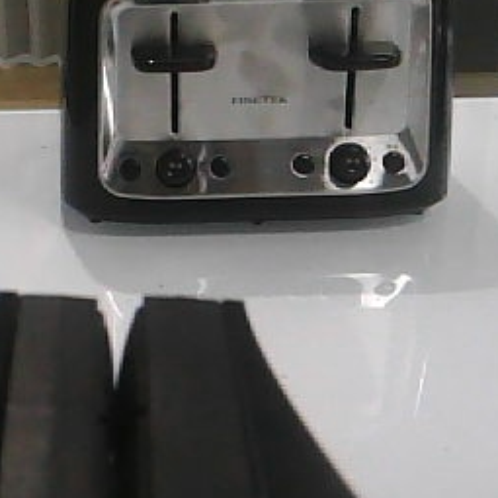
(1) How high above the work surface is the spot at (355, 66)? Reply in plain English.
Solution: The spot at (355, 66) is 11.5 cm above the work surface.
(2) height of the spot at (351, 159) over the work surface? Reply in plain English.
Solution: The spot at (351, 159) is 4.9 cm above the work surface.
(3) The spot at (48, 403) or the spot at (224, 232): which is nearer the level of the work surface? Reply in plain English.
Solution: The one that's lower is the spot at (224, 232).
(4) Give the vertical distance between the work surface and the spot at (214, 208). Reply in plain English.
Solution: Relative to the work surface, the height of the spot at (214, 208) is 1.7 cm.
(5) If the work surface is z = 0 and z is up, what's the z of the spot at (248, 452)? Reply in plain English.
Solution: Relative to the work surface, the height of the spot at (248, 452) is 21.1 cm.
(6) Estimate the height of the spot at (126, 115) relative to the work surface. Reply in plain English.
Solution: Measured up from the work surface, the spot at (126, 115) is at 8.3 cm.
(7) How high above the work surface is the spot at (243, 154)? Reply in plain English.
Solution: Measured up from the work surface, the spot at (243, 154) is at 5.4 cm.
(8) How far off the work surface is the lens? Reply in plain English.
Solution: The camera is 26.5 cm above the work surface.
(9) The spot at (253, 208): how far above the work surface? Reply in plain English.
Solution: The spot at (253, 208) is 1.6 cm above the work surface.
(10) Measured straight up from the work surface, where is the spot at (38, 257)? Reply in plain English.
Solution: Relative to the work surface, the height of the spot at (38, 257) is 0.0 cm.
